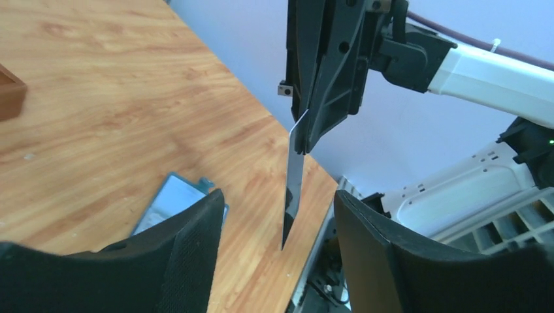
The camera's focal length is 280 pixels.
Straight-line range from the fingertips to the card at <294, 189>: 6.9 cm.
